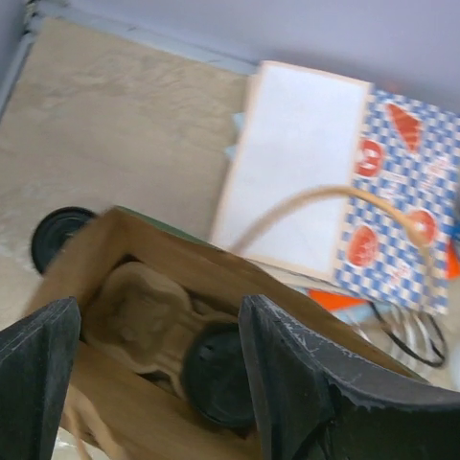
If the box drawn around the round black lid at 218,376 is expanded until it covers the pulp cup carrier at 139,311 too, which vertical edge of the box stays where it was, the left or right one? right
Sweeping a vertical line from the image's left edge toward its right, would it reach the pulp cup carrier at 139,311 before the round black lid at 218,376? yes
